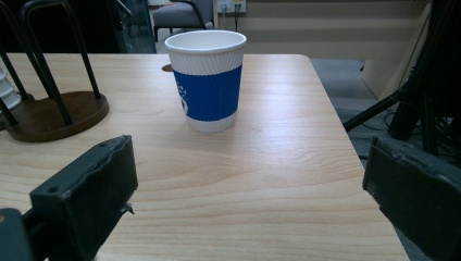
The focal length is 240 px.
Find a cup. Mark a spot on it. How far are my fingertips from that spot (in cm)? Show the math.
Where the fingertips would meet: at (248, 144), depth ≈ 11.2 cm
Cup: at (208, 79), depth ≈ 21.7 cm
Ahead = object depth - fingertip depth = 21.7 - 11.2 = 10.5 cm
Right of the fingertips ≈ -2.9 cm
Down from the fingertips ≈ -5.3 cm
Distance = sqrt(ahead^2 + right^2 + down^2) = sqrt(10.5^2 + (-2.9)^2 + (-5.3)^2) = 12.1 cm
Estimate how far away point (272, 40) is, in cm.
149.3
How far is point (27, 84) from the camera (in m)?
0.390
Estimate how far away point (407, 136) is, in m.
1.275
